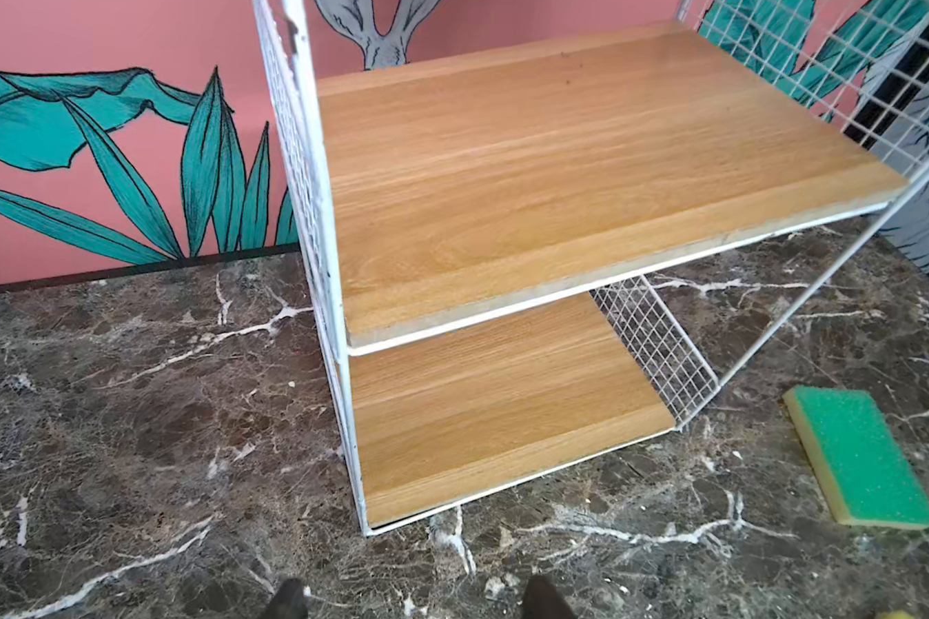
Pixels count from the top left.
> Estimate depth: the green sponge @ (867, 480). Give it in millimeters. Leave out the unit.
393
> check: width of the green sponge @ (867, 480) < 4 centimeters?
no
